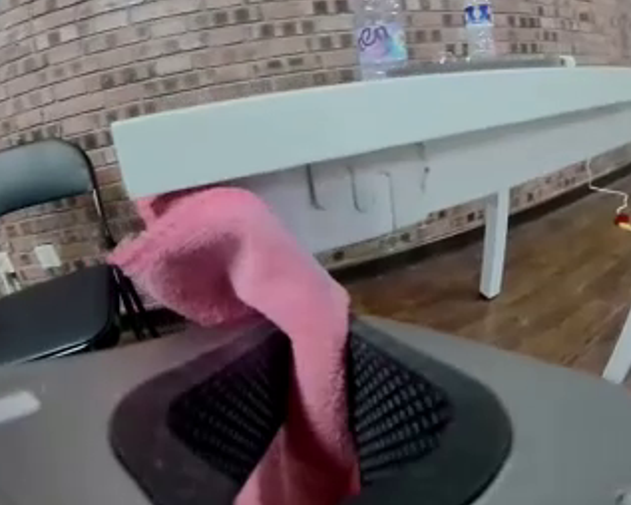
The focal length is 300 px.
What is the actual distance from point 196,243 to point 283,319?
0.123 feet

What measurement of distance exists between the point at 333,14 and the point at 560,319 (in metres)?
1.245

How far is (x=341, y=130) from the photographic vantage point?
0.289ft

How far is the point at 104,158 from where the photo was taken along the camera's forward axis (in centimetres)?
83.2

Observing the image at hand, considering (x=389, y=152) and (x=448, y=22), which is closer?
(x=389, y=152)

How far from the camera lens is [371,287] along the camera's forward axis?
3.951ft

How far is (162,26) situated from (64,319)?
83.5 centimetres

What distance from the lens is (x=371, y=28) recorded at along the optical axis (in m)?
0.326

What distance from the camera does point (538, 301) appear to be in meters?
0.937

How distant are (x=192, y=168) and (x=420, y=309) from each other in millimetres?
1070

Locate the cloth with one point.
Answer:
[253,307]

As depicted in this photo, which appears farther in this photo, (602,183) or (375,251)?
(602,183)

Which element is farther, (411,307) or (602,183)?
(602,183)

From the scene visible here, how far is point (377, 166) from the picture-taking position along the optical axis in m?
0.130

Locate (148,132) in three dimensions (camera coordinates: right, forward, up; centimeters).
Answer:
(-4.7, 7.3, 3.1)

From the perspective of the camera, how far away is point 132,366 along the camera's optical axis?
0.067 m

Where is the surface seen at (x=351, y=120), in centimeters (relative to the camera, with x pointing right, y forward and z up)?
(1.1, 8.7, 4.1)

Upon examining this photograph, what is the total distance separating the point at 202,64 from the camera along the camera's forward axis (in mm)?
765
